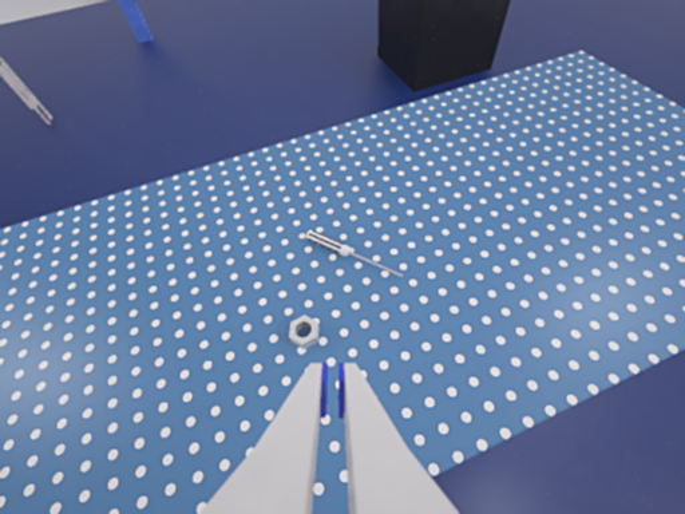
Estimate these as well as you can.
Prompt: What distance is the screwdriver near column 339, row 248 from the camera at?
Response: 18.6 in.

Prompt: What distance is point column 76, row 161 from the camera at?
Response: 77.7 in.

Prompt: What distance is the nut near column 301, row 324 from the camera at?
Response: 16.4 in.

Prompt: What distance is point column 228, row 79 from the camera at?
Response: 93.5 in.

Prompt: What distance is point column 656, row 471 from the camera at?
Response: 38.3 in.

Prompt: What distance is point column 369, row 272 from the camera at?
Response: 18.2 in.

